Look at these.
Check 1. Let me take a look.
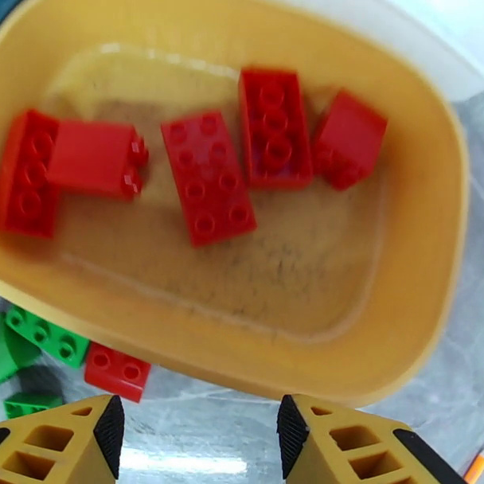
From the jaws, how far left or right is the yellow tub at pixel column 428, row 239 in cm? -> 10.8 cm right, roughly.
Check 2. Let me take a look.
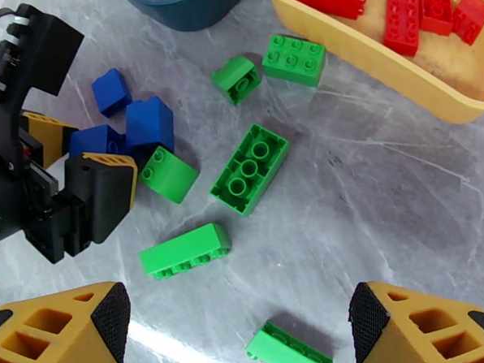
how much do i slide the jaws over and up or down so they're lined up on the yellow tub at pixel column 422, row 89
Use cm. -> Needs 13.4 cm right and 1.1 cm up to point at the yellow tub at pixel column 422, row 89.
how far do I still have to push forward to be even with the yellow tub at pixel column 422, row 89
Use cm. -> The yellow tub at pixel column 422, row 89 is 15.4 cm ahead.
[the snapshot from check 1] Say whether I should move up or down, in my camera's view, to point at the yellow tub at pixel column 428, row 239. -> It's up.
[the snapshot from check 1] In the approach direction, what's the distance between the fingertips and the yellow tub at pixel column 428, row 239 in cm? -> About 6.1 cm.
